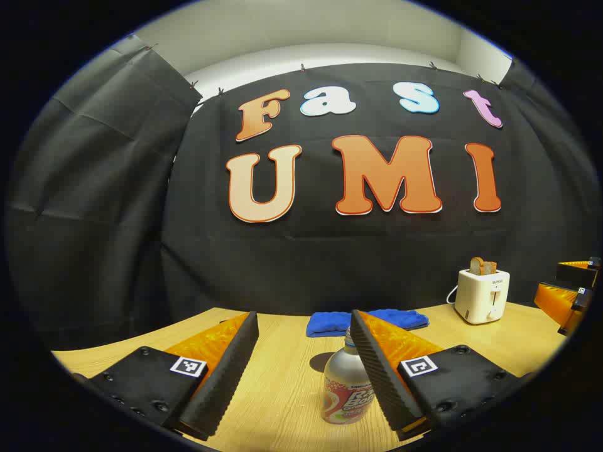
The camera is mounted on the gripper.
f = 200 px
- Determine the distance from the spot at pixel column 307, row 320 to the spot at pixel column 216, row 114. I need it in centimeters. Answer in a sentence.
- In the real scene, the spot at pixel column 307, row 320 and the spot at pixel column 216, row 114 are separated by 103.5 centimeters, point to point.
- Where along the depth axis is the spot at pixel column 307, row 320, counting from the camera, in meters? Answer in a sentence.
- From the viewpoint of this photo, the spot at pixel column 307, row 320 is 0.550 meters away.
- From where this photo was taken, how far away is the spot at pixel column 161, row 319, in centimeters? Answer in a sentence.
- The camera sees the spot at pixel column 161, row 319 at a depth of 58.4 centimeters.
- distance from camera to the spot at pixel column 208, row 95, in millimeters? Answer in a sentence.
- From where the picture was taken, the spot at pixel column 208, row 95 is about 833 millimeters away.
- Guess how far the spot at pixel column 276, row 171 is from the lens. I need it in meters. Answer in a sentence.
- The camera is separated from the spot at pixel column 276, row 171 by 0.636 meters.
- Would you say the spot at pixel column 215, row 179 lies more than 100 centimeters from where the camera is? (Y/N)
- N
